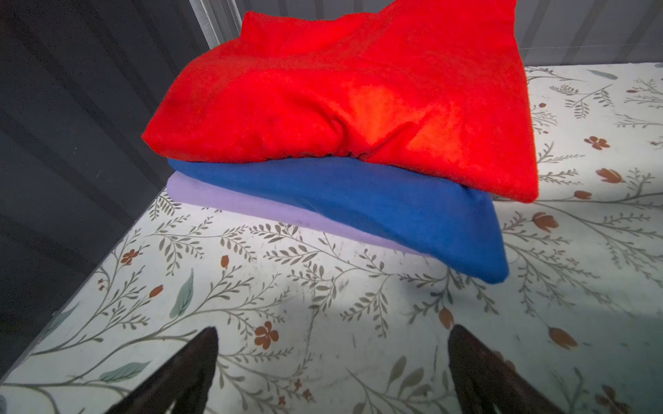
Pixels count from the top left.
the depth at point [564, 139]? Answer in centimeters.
The camera is separated from point [564, 139] by 20.9 cm.
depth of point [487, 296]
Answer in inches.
Point [487, 296] appears at a camera distance of 5.5 in.
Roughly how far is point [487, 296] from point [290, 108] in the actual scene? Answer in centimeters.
From point [487, 296] to point [290, 108] it is 16.1 cm.
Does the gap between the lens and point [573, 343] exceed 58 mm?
Yes
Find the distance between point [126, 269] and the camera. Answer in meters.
Point [126, 269] is at a depth of 0.183 m.
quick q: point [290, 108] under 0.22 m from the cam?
Yes
